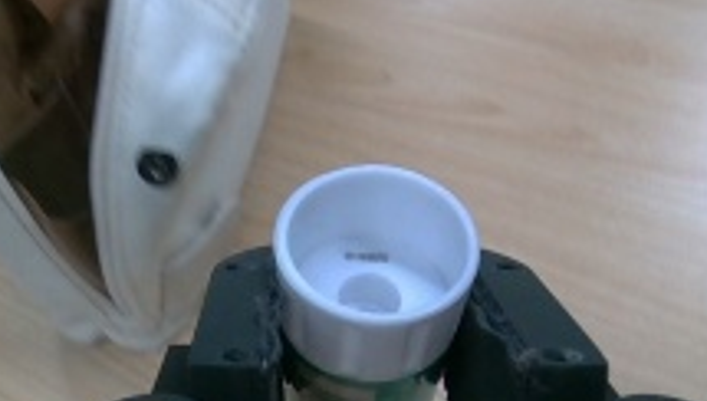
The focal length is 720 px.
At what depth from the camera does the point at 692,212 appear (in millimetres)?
255

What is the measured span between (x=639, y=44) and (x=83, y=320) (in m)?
0.258

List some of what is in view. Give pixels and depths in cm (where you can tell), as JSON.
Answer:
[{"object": "pouch", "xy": [90, 116]}, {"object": "small white-capped tube", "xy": [356, 376], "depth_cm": 8.8}]

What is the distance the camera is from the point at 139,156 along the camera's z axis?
0.161 m

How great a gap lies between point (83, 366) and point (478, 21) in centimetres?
23.5

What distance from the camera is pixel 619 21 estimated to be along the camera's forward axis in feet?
1.115

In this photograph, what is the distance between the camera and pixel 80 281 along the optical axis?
0.642ft

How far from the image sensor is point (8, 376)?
8.53 inches

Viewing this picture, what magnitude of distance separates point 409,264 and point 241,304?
2.7 cm

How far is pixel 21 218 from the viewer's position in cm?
18.1

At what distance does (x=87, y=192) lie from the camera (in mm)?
201

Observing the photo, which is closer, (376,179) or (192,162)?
(376,179)

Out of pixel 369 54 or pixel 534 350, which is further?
pixel 369 54

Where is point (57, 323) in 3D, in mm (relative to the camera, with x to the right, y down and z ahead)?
(-93, 39, 216)

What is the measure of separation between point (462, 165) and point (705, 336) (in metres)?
0.102

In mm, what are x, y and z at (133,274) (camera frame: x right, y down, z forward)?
(-58, 20, 185)

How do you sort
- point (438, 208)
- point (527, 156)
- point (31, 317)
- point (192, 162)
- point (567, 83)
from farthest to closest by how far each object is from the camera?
point (567, 83)
point (527, 156)
point (31, 317)
point (192, 162)
point (438, 208)

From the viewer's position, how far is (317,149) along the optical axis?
28.6 centimetres
